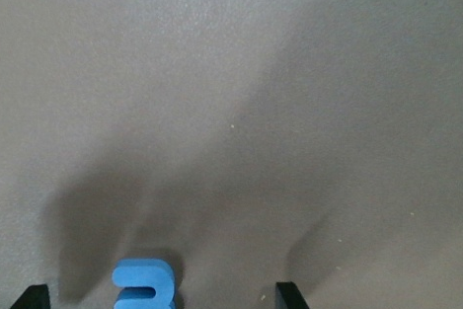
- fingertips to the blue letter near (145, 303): 15 mm
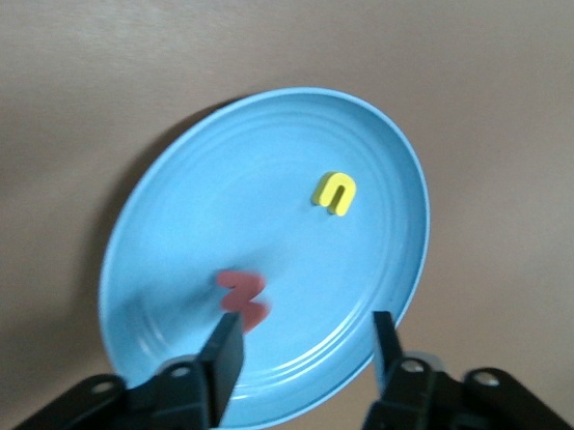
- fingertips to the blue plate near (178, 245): 81 mm
